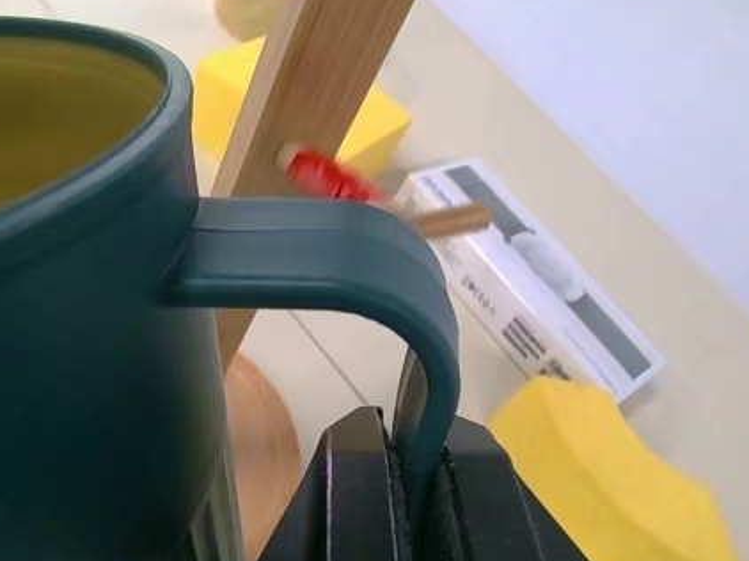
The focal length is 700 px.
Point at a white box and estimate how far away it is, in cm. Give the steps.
Position in the image: (520, 281)
Endpoints: (420, 171), (624, 398)
Span in the image = √((624 - 420)² + (398 - 171)²) = 305 px
True span ≈ 18.1 cm
Depth = focal length × true span / span in the image = 700 × 18.1 / 305 = 41.5 cm
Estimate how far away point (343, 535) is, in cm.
6.7
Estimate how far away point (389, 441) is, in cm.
8.3
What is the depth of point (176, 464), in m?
0.08
